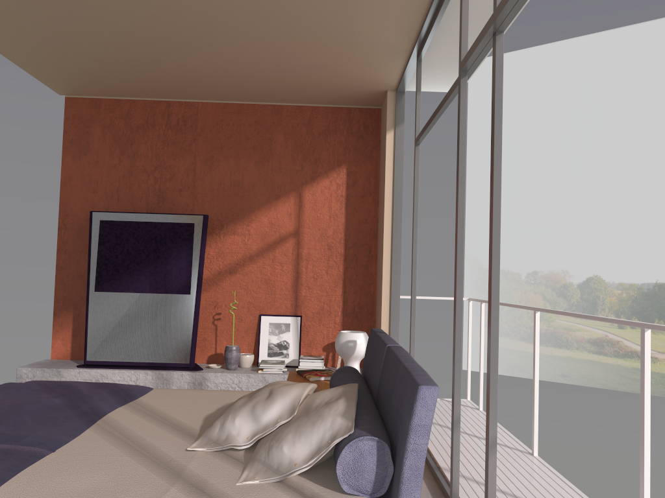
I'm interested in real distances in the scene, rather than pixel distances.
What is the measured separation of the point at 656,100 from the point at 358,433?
70.4 ft

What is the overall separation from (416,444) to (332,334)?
459 centimetres

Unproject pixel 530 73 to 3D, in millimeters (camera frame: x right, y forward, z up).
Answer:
(7658, 22229, 6780)

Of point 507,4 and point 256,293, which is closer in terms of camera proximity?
point 507,4

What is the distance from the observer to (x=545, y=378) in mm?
21225

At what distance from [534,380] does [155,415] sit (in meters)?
2.53

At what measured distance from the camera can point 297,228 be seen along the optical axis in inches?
249

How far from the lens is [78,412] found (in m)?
2.66

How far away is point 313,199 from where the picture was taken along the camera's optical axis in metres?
6.34

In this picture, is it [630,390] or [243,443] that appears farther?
[630,390]

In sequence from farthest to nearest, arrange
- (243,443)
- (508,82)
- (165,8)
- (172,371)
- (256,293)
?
(508,82) > (256,293) > (172,371) > (165,8) > (243,443)

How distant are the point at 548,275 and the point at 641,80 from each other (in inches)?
294

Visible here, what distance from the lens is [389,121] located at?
5.81 m

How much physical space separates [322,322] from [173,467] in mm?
4287

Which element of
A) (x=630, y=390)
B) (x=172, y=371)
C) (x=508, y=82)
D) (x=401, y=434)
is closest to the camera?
(x=401, y=434)

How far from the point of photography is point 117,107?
6.34 metres

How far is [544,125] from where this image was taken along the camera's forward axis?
21.8m

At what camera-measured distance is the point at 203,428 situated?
2529 millimetres

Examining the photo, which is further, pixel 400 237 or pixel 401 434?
pixel 400 237

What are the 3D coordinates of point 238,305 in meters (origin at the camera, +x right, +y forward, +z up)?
(-1.03, 6.27, -0.61)

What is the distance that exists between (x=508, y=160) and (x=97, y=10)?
2035 cm

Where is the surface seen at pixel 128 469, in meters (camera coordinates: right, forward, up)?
(-0.70, 1.97, -0.76)

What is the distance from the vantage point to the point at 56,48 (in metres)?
5.00
